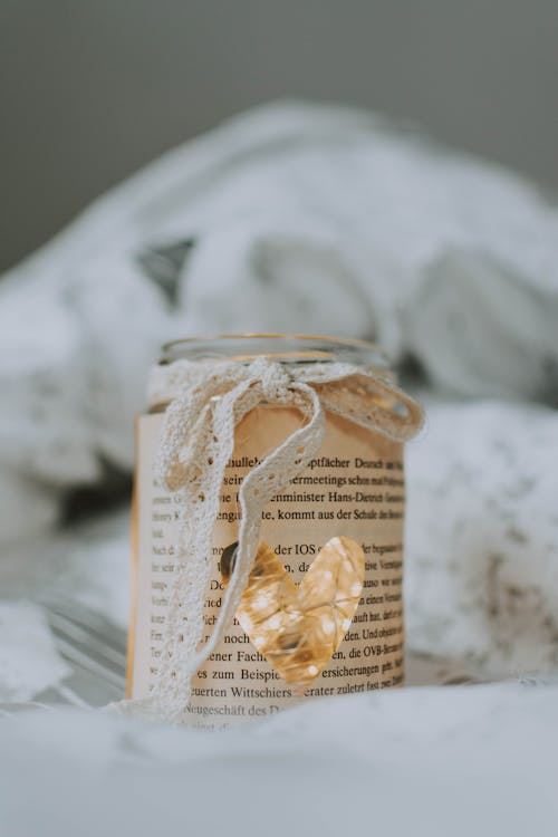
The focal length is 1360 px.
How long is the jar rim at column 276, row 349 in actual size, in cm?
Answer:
5.9 cm end to end.
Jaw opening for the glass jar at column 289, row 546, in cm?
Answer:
Maybe 6.8 cm.
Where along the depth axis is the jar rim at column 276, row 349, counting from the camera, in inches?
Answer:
14.3 in.
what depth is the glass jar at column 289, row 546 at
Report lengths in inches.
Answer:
It's about 13.3 in away.
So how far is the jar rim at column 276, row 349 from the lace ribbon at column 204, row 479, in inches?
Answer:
Roughly 1.8 in.
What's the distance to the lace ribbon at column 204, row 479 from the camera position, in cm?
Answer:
The depth is 33.8 cm.
